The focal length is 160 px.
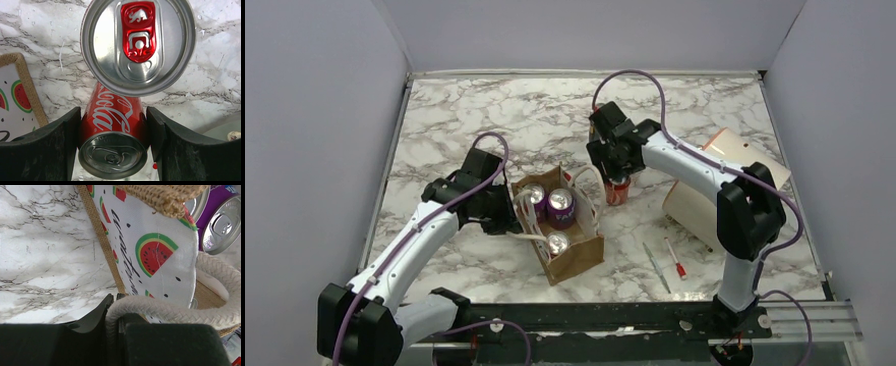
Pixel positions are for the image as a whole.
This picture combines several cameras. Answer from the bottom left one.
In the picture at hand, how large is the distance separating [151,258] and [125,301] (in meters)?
0.04

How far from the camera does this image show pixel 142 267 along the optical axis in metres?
0.13

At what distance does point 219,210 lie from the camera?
123 millimetres

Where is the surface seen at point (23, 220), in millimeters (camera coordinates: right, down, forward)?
(-106, -60, 171)

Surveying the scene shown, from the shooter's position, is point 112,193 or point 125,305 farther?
point 112,193

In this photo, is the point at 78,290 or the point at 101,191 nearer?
the point at 101,191

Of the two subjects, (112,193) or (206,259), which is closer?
(206,259)

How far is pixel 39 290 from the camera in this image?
0.23 m

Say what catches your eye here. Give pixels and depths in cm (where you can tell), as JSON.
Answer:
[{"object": "rope handle", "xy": [173, 313]}, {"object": "purple can", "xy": [217, 215], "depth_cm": 12.5}]

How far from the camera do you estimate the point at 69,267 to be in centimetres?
22.4

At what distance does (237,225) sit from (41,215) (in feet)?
0.66

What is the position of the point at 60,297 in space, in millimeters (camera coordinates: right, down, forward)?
(-94, 35, 246)

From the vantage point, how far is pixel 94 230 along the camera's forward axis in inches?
8.25

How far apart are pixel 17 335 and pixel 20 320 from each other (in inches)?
9.96

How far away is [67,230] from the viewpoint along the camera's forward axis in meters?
0.20

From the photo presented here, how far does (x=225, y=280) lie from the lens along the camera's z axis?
81 millimetres

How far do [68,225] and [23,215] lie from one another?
0.154 feet

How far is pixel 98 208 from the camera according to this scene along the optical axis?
0.568 ft
